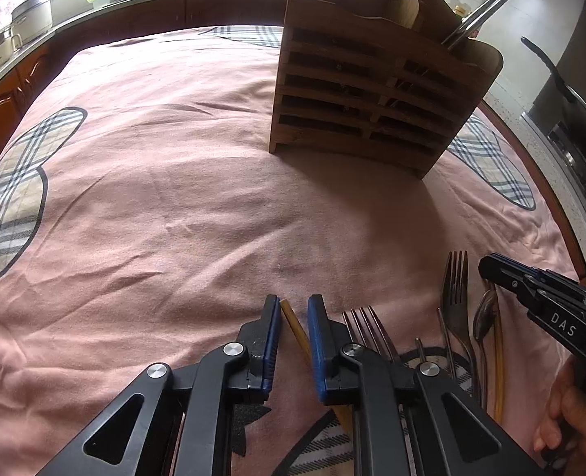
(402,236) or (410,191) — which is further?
(410,191)

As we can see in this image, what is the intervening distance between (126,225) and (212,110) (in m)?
0.128

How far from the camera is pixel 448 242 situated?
0.169 metres

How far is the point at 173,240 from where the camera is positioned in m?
0.130

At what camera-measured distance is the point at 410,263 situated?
15.3 centimetres

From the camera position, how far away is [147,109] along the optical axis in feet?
0.603

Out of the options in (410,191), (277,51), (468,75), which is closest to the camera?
(468,75)

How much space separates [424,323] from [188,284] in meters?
0.138

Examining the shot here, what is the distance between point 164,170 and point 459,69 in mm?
210

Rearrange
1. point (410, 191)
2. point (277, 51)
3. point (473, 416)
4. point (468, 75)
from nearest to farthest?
1. point (473, 416)
2. point (468, 75)
3. point (410, 191)
4. point (277, 51)

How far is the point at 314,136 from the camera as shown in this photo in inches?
6.77

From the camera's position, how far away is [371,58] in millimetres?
115

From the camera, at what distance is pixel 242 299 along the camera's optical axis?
12.3 cm

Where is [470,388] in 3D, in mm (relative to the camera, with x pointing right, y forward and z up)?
(119, 115, -101)

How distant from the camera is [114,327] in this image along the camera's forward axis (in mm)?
99

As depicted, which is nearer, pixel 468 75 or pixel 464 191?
pixel 468 75

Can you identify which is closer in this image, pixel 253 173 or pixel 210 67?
pixel 253 173

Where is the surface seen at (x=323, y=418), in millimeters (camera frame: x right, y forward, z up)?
(15, 101, -89)

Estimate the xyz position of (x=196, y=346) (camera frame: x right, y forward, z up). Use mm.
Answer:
(-46, 106, -52)

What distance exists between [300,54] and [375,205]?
0.370ft

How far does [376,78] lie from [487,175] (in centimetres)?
22.2

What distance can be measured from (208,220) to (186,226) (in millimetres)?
14

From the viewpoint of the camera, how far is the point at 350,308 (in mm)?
132
